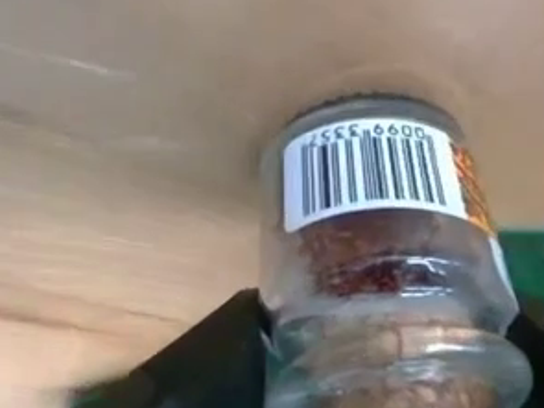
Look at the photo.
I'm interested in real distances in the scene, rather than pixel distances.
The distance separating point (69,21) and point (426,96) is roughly 6 cm.
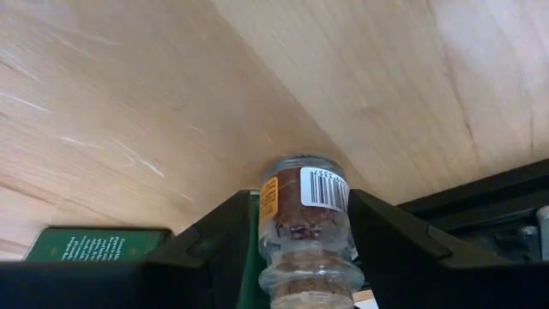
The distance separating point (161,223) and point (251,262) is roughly 8 cm.
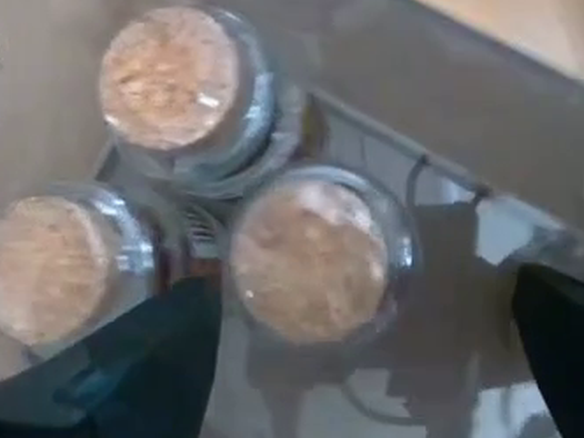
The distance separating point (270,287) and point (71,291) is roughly 4 cm.
